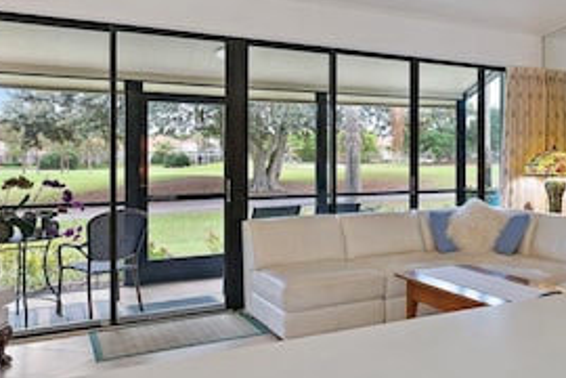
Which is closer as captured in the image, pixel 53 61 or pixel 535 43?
pixel 53 61

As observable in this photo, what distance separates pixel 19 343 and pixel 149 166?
1.65 m

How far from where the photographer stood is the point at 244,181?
5.12 metres

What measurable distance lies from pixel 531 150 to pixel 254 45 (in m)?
3.05

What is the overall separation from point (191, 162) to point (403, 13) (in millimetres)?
2371

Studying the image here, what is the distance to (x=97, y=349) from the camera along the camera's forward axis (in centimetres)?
410

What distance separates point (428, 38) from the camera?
559cm

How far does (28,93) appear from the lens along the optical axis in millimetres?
4621

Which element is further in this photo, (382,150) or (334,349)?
(382,150)

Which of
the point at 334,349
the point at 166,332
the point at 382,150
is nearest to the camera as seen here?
the point at 334,349

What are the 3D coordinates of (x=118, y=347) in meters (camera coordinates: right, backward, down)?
(-1.04, -4.14, 1.04)

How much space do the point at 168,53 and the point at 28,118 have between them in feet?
3.85

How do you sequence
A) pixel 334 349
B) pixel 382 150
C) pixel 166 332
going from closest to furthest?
pixel 334 349, pixel 166 332, pixel 382 150

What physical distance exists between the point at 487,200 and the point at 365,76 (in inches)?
73.9

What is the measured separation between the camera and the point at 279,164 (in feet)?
17.6

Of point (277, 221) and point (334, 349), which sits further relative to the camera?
point (277, 221)

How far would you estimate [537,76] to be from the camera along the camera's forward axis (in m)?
5.91

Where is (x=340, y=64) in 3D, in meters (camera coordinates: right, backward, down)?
(0.56, -5.44, -1.15)

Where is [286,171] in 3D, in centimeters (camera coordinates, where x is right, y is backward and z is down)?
(6, -540, -16)

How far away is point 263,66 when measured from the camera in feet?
17.1

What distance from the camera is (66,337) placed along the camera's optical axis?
4496 millimetres

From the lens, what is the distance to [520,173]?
19.3 feet

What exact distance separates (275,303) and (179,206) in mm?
1730
